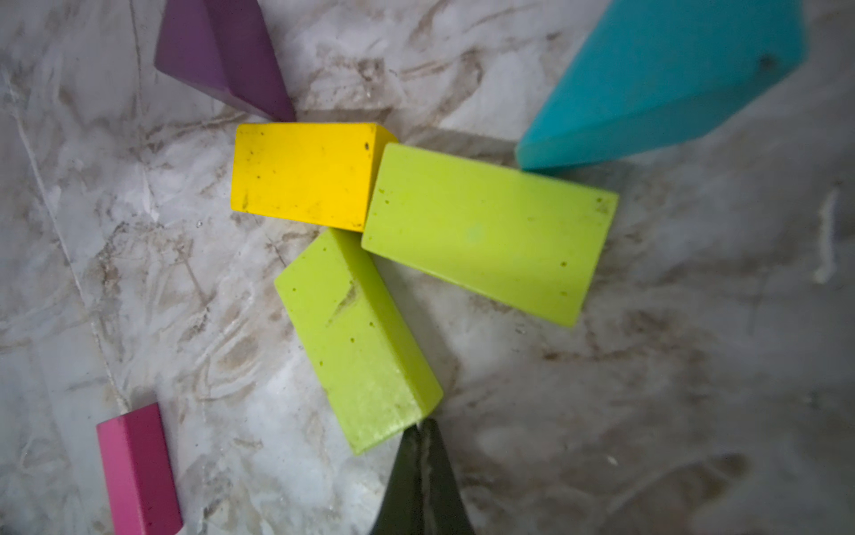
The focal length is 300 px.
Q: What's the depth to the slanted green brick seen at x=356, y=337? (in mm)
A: around 89 millimeters
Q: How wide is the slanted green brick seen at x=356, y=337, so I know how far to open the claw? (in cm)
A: around 3.2 centimeters
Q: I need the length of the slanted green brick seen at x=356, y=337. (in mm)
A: around 59 millimeters
